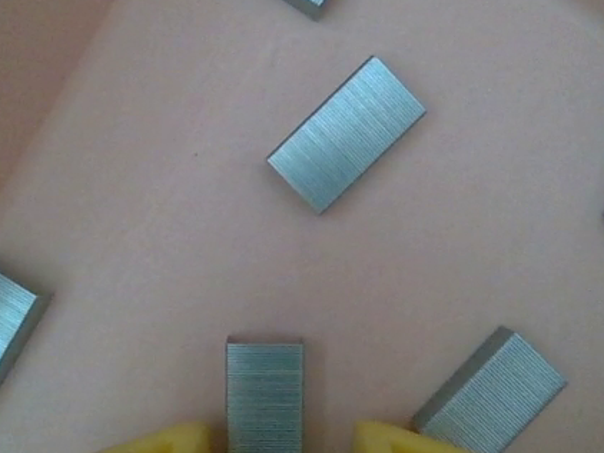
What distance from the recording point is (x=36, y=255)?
9.1 centimetres

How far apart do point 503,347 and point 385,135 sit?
0.128 ft

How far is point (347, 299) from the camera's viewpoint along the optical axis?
0.309 ft

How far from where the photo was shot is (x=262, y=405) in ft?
0.290

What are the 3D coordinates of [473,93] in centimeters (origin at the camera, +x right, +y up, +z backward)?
(2.8, 2.2, -9.5)

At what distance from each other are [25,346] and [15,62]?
4.6cm

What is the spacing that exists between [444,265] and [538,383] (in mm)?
24

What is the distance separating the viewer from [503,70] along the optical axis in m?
0.095

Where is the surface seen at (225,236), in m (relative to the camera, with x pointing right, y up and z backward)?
(-0.013, -0.002, -0.093)

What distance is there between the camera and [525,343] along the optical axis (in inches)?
3.56

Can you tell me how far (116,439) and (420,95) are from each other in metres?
0.077

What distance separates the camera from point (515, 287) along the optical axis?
0.095m

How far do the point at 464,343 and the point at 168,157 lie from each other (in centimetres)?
5.9

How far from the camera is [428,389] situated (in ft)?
0.311

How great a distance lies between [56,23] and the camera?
3.22 inches

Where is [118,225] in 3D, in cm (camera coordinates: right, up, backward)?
(-3.1, 0.0, -9.2)

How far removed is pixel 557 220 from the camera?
9.5cm
